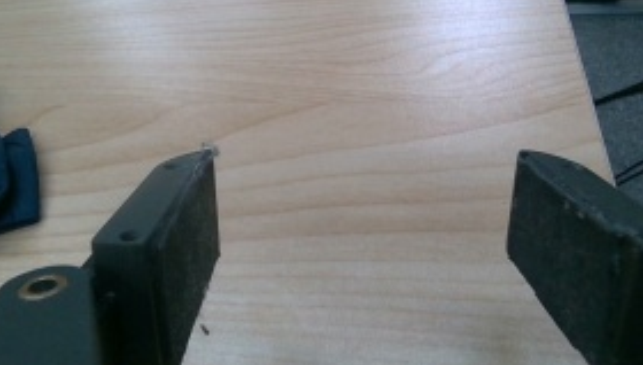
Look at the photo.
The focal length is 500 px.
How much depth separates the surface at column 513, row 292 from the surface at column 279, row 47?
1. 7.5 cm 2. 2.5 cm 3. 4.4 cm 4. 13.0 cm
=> 1. 7.5 cm
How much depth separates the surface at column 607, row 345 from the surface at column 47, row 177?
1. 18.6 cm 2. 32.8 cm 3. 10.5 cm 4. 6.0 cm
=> 3. 10.5 cm
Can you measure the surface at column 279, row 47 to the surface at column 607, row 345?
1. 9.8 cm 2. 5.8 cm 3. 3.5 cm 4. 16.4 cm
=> 4. 16.4 cm
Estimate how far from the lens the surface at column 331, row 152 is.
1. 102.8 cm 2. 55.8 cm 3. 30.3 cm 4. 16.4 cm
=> 4. 16.4 cm
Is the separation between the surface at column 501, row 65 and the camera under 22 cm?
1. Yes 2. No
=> 1. Yes
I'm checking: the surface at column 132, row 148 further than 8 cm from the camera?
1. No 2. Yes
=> 2. Yes
